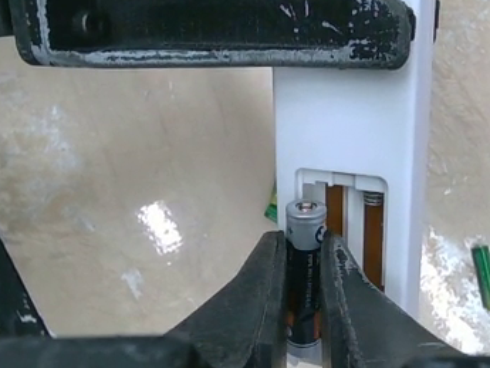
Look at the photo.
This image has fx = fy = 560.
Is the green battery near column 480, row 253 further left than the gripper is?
no
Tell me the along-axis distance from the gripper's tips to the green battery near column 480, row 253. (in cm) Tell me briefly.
About 12.3 cm, forward only.
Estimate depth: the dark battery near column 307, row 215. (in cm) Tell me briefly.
Looks like 13.6 cm.
